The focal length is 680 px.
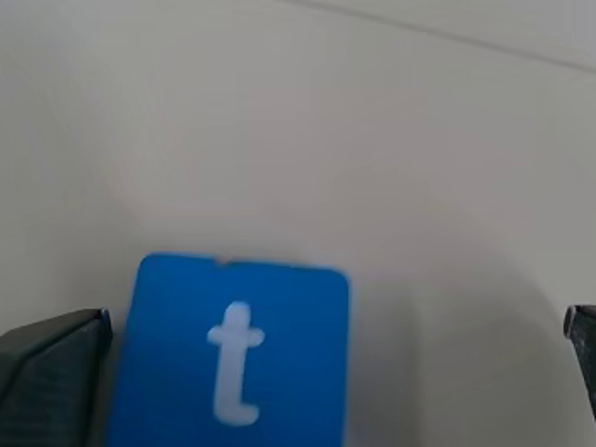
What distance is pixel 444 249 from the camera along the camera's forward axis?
0.400 ft

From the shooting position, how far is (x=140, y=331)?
0.099 meters

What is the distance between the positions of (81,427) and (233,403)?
2.1 centimetres

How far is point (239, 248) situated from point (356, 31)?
63 millimetres

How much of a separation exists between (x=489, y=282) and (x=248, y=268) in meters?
0.044

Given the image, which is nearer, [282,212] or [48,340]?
[48,340]

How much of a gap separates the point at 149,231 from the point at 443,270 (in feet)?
0.177

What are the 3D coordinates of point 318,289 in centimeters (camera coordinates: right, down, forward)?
(0.3, 1.0, 10.3)

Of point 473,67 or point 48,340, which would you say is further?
point 473,67

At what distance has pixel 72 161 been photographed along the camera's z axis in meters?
0.134

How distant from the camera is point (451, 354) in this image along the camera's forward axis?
0.112m

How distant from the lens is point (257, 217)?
4.97 inches

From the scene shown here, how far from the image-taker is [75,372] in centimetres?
8.1

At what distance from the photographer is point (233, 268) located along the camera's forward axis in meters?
0.105

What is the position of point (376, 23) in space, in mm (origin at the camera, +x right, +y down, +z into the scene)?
(18, -46, 158)

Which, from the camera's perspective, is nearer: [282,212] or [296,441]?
[296,441]

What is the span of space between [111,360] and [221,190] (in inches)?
1.53

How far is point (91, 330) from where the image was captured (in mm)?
93

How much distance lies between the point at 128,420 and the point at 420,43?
0.348ft

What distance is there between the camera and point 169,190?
0.130m

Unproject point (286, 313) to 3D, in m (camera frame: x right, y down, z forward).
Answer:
(-0.002, 0.014, 0.101)
